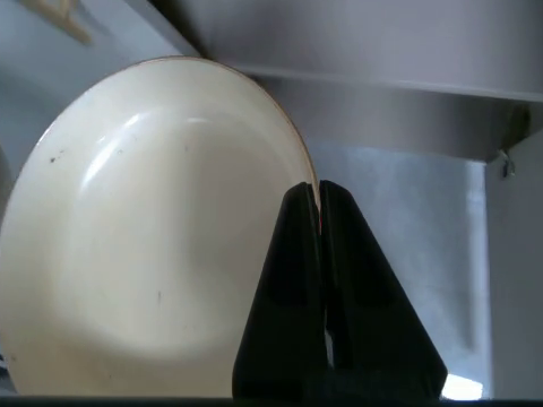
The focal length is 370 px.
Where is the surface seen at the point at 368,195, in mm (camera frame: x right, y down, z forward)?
(206, -18, 774)

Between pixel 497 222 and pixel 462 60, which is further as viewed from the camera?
pixel 497 222

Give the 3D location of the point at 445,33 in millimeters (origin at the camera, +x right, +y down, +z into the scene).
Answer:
(189, -186, 388)

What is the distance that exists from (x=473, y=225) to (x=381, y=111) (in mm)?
296

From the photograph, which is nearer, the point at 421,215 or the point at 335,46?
the point at 335,46

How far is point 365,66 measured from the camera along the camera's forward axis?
1.350 feet

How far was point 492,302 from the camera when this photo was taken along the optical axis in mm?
587

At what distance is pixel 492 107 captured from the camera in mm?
606

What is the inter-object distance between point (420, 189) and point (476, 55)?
15.44 inches

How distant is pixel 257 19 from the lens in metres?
0.450

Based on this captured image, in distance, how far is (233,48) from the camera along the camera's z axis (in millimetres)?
458

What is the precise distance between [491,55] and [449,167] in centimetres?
36.9

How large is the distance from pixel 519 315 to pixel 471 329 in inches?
10.40

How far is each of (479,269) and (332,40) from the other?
554 millimetres

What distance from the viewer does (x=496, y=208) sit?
0.584m

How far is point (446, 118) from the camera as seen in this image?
640 millimetres

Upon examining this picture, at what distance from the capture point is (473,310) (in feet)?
2.353

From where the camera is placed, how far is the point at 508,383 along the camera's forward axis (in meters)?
0.511

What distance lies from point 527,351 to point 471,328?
0.909 ft

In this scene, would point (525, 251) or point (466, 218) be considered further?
point (466, 218)

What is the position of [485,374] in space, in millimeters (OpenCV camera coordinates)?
(426, 341, 703)
